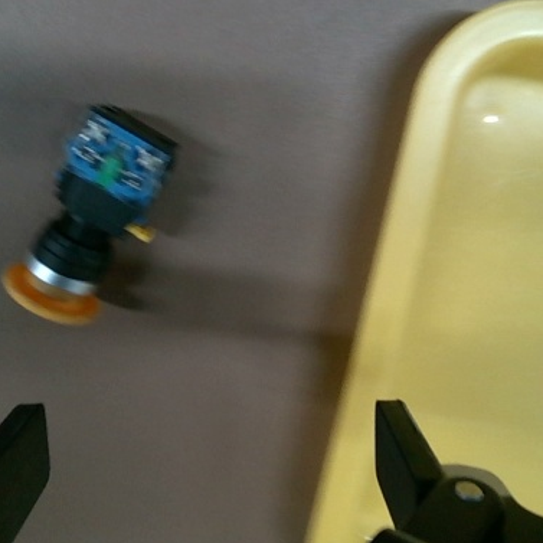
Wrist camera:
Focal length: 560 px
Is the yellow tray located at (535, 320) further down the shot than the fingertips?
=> No.
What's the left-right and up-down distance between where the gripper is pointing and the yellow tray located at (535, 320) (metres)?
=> 0.131 meters to the right and 0.005 meters up.
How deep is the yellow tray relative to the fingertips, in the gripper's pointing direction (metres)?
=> 0.067 meters along the approach axis.
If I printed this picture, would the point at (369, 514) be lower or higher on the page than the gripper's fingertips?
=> In the picture, the point at (369, 514) appears lower than the gripper's fingertips.
